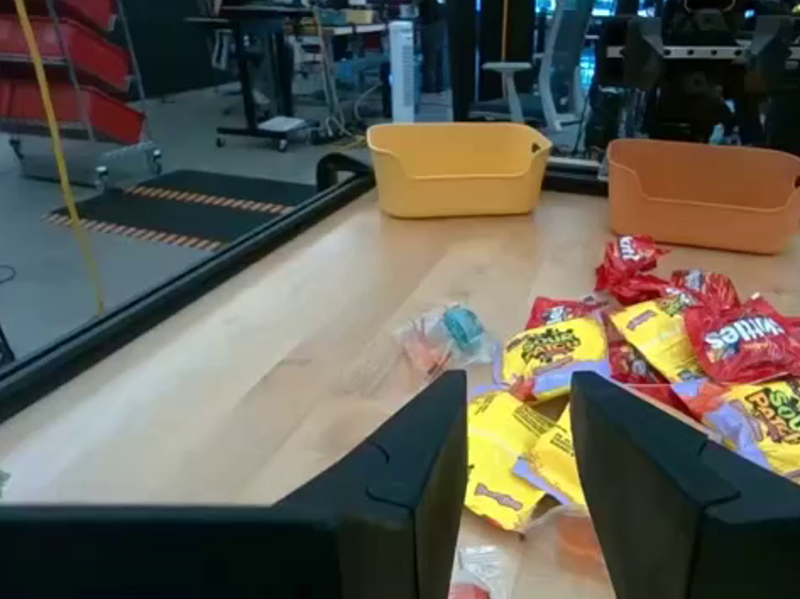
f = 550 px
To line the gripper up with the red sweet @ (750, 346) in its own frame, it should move 14 cm right and 8 cm down.
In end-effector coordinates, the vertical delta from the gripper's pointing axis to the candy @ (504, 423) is 11 cm down.
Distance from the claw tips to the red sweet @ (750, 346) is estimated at 25 cm.
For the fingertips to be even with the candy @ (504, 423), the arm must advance 16 cm.
